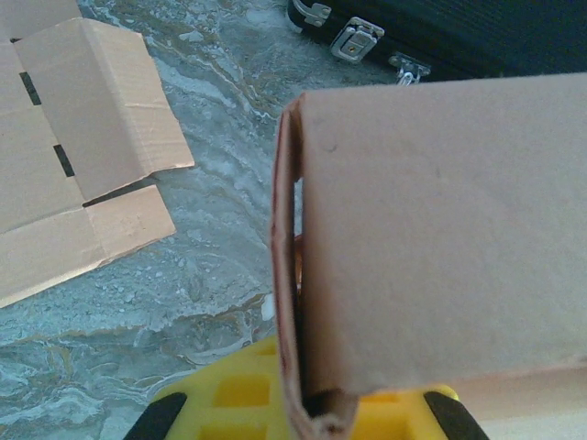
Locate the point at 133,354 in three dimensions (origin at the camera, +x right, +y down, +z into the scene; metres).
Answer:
(-0.106, 0.086, 0.229)

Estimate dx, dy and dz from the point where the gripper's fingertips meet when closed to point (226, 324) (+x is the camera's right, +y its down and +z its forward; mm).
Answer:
(-51, 37, 156)

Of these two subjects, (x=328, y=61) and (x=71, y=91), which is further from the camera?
(x=328, y=61)

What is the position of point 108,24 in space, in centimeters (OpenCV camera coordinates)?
(-11.6, -12.1, 21.9)

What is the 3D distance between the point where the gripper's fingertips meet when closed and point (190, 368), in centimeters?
17.6

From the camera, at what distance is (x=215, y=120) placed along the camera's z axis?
258 millimetres

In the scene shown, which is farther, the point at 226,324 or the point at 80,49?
the point at 226,324

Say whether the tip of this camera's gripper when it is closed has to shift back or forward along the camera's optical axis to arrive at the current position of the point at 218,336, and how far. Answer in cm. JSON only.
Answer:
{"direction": "forward", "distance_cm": 15.4}

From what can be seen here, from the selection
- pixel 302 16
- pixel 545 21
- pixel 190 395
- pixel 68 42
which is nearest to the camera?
pixel 190 395

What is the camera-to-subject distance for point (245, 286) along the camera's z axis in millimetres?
256

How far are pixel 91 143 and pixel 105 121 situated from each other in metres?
0.01

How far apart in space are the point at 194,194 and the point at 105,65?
0.09m

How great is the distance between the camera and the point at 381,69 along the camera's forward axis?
0.30 m

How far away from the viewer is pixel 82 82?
0.685ft

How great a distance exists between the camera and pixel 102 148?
21.1 cm

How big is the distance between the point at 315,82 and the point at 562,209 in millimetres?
258

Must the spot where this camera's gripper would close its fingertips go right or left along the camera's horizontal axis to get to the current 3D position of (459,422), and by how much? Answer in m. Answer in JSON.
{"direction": "right", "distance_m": 0.023}

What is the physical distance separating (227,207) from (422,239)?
0.708ft

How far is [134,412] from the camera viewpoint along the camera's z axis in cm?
22.7

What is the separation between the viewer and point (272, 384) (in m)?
0.07

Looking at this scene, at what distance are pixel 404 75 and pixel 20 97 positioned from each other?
10.07 inches

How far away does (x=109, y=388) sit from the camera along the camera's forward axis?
0.734ft

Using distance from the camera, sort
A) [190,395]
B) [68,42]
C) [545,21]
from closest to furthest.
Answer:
[190,395] → [68,42] → [545,21]

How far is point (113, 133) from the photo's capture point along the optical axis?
211 millimetres

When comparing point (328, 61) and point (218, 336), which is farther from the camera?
point (328, 61)

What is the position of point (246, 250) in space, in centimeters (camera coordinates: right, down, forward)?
(-3.7, 2.2, 25.8)

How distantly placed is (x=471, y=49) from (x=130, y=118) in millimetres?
239
